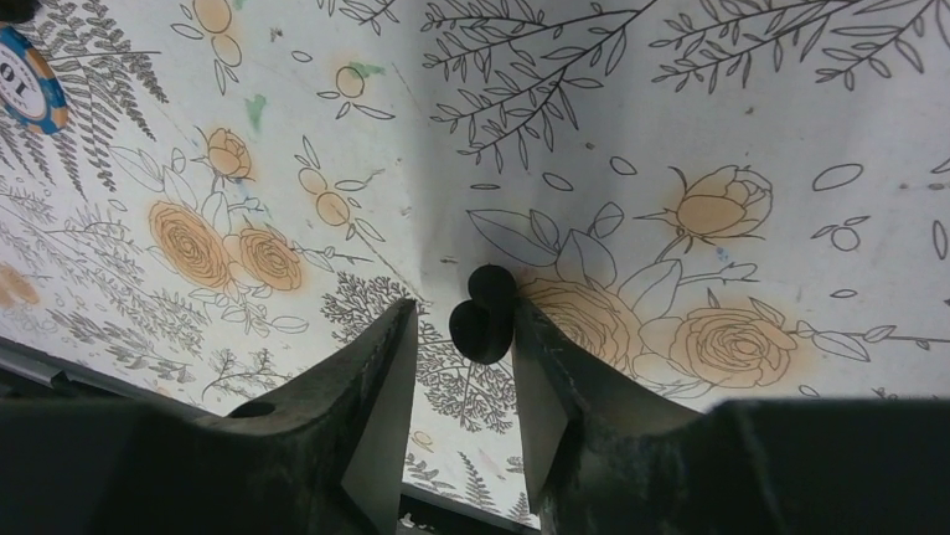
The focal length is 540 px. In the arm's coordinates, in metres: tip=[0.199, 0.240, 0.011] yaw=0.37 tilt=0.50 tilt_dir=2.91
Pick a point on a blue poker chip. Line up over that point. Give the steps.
Blue poker chip: at (14, 68)
Spot straight below the gripper: (463, 309)
Offset right in the image ≈ -0.170 m
Offset up in the image ≈ 0.048 m
Image right, in the arm's axes = (cos(yaw), sin(yaw)) = (cos(0.37), sin(0.37)) = (0.932, 0.362)
Image up, in the arm's axes = (-sin(yaw), cos(yaw)) = (-0.362, 0.932)
Move = offset right × image right + offset up × image up = -0.170 × (0.932, 0.362) + 0.048 × (-0.362, 0.932) = (-0.176, -0.017) m
Target = tip + move = (0.199, 0.240) + (-0.176, -0.017) = (0.023, 0.223) m
Length of the move = √((-0.176)² + (-0.017)²) = 0.177 m
Lined up before the move (within 0.02 m)? 0.177 ≥ 0.02, so no
